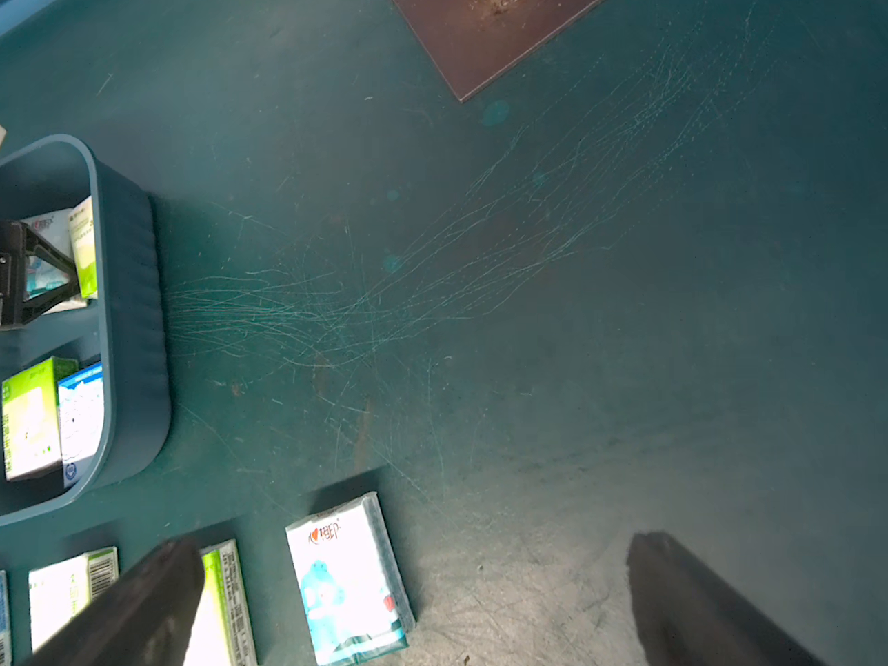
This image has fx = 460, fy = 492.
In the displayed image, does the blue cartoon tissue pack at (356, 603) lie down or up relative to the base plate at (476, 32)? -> down
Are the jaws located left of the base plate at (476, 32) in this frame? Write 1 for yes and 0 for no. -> 1
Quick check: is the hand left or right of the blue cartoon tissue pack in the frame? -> right
